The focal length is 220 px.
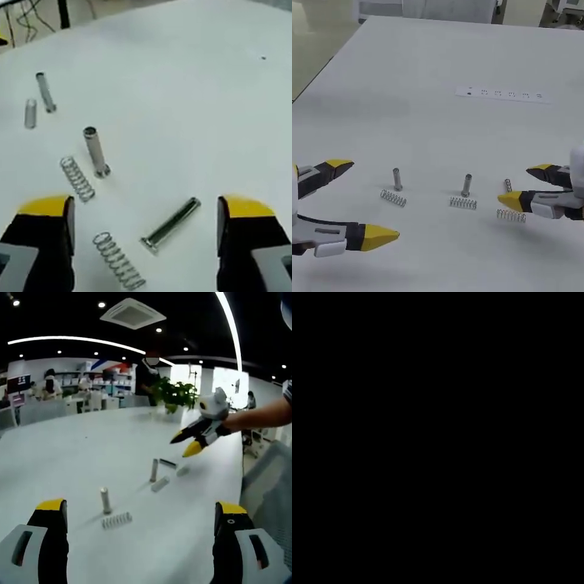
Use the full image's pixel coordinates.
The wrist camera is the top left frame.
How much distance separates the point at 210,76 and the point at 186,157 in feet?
0.574

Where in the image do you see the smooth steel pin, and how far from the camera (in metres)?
(171, 225), 0.172 metres

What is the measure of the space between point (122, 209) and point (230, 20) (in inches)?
24.58

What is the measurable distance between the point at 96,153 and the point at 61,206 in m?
0.102

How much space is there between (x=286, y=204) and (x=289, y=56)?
1.221ft

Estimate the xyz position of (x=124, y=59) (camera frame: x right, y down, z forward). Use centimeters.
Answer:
(-4.0, -15.9, 38.7)

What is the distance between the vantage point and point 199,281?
0.143 meters

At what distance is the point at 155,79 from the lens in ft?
1.089

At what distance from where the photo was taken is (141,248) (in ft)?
0.542

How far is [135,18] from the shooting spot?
0.580 m

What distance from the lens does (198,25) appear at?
0.518 metres

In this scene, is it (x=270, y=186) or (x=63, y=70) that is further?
(x=63, y=70)

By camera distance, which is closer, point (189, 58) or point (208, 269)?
point (208, 269)

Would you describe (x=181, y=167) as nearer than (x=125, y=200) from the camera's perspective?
No

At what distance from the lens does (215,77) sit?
0.331 meters

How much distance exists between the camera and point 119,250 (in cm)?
16.4

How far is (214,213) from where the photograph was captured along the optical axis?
18.2cm

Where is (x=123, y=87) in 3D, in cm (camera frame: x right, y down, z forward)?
(-3.3, -8.6, 32.0)
